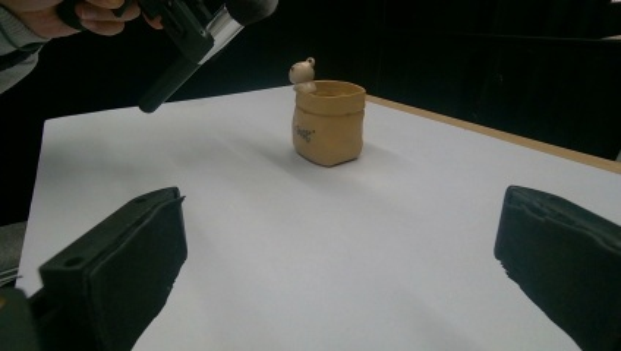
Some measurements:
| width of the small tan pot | 0.074 metres |
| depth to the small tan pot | 0.317 metres |
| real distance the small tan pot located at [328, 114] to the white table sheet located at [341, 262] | 0.157 metres |
